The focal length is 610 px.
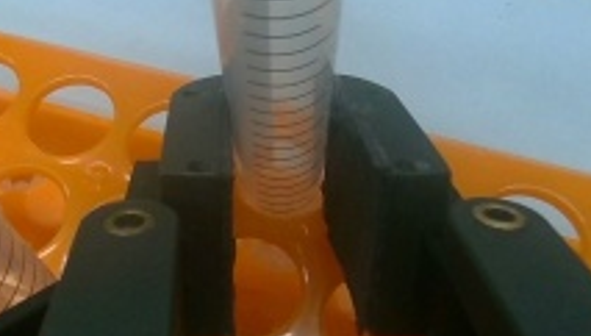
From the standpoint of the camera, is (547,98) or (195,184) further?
(547,98)

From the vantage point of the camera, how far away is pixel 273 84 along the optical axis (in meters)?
0.079

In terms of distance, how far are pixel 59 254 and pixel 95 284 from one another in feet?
0.121

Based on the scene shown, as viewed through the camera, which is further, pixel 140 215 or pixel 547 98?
pixel 547 98

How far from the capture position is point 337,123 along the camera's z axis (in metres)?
0.092

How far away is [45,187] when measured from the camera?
0.113 metres

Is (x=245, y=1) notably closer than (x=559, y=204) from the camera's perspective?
Yes

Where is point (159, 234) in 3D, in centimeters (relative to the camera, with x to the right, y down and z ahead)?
(-1.6, 0.8, 6.9)

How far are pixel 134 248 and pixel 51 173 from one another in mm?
55

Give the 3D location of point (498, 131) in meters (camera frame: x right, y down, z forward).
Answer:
(0.058, -0.011, 0.182)

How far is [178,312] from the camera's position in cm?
6.1

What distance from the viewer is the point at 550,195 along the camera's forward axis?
11.6cm

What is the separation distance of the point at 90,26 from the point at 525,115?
0.141m

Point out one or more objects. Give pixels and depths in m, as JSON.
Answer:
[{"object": "orange-capped tube", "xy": [278, 54], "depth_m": 0.074}]

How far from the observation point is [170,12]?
20.1 centimetres

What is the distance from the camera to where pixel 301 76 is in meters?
0.079

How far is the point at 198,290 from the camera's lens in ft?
0.263
